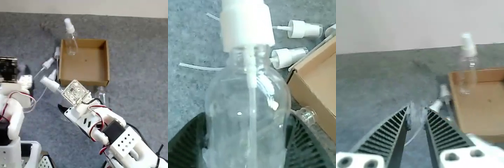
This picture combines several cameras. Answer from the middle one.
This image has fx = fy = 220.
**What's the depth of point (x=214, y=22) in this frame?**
roughly 11.5 in

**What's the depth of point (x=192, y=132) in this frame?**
roughly 4.2 in

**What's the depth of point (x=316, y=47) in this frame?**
roughly 10.6 in

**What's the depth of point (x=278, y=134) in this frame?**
roughly 4.9 in

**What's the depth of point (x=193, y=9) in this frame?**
roughly 11.8 in

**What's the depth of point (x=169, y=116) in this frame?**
roughly 9.1 in

